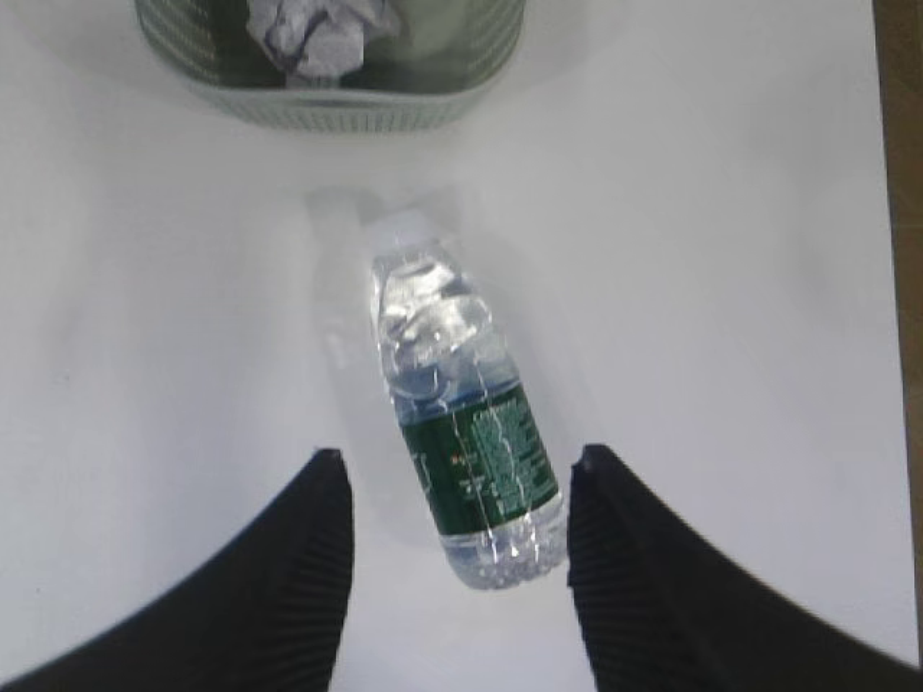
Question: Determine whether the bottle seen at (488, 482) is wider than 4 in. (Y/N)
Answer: N

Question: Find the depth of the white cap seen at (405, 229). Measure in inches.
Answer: 12.9

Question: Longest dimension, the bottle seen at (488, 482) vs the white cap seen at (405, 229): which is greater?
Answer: bottle

